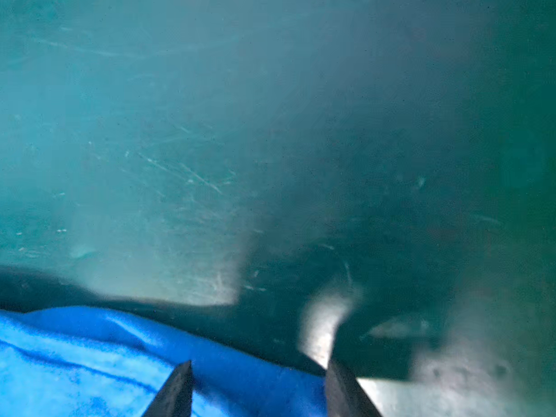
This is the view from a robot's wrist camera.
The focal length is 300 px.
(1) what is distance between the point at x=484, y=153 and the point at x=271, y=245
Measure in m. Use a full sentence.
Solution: Taking depth into account, the point at x=484, y=153 and the point at x=271, y=245 are 0.060 m apart.
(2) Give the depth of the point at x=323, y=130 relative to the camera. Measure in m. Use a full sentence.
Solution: From where the picture was taken, the point at x=323, y=130 is about 0.086 m away.
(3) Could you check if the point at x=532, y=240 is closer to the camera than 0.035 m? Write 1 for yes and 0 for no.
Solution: 0
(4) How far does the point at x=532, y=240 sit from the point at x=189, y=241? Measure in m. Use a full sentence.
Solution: The distance of the point at x=189, y=241 from the point at x=532, y=240 is about 0.096 m.
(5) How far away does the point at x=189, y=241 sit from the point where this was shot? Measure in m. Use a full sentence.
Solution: The distance between the lens and the point at x=189, y=241 is 0.104 m.
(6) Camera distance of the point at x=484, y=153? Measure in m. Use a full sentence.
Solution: The point at x=484, y=153 has a depth from the camera of 0.078 m.
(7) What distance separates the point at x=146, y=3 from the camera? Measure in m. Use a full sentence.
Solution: The distance between the lens and the point at x=146, y=3 is 0.091 m.
